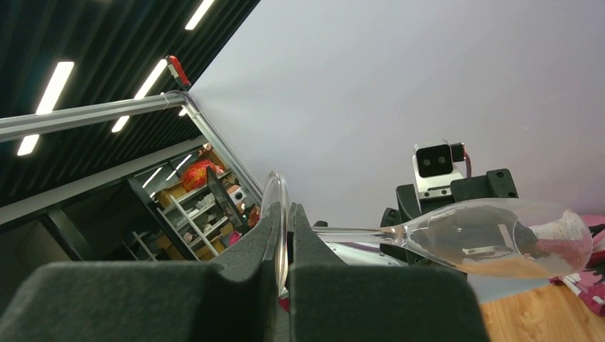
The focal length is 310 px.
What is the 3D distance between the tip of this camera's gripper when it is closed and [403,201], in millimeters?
244

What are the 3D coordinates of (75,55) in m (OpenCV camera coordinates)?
(-1.557, -0.792, 2.106)

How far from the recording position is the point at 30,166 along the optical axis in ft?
9.81

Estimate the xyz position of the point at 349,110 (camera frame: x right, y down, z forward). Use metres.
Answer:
(0.125, -0.149, 0.774)

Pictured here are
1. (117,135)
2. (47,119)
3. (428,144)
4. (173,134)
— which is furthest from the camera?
(173,134)

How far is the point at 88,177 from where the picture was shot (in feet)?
12.87

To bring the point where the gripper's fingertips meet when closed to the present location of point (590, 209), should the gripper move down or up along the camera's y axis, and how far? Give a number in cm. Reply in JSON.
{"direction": "down", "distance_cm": 6.7}

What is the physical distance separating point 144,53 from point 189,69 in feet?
2.40

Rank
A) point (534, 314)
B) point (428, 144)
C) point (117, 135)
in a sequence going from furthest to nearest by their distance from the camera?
point (117, 135) > point (534, 314) > point (428, 144)

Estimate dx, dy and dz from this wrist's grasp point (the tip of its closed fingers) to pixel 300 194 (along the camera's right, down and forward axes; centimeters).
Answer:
(0.7, 5.5, 76.8)

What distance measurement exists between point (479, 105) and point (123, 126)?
3.75 meters

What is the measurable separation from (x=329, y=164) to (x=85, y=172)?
159.53 inches

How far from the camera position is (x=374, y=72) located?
2.362 feet

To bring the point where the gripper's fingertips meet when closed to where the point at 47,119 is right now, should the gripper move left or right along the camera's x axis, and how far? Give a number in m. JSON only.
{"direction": "left", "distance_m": 0.488}

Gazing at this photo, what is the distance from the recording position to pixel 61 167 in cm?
337.9

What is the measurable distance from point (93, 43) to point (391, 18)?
7.408 ft

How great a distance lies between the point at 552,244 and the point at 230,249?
0.25m

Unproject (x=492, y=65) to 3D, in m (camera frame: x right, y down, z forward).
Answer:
(0.398, -0.215, 0.627)

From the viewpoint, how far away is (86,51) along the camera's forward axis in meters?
2.14

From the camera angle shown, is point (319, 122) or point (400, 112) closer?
point (400, 112)

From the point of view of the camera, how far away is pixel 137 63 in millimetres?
2638

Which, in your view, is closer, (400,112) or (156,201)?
(400,112)

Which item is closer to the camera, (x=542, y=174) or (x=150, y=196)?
(x=542, y=174)

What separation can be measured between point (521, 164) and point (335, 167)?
0.43 meters

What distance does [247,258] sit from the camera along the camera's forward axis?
8.0 centimetres

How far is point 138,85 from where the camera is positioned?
2.90 meters

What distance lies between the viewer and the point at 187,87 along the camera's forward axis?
0.95 metres
